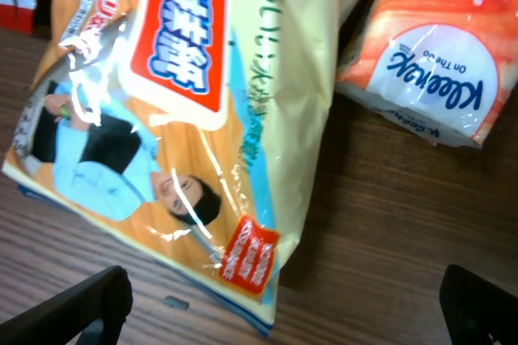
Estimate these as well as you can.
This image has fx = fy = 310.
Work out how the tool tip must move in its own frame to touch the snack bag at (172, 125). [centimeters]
4.1 cm to the left, 3.8 cm up, 3.9 cm forward

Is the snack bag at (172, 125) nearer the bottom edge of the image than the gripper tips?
no

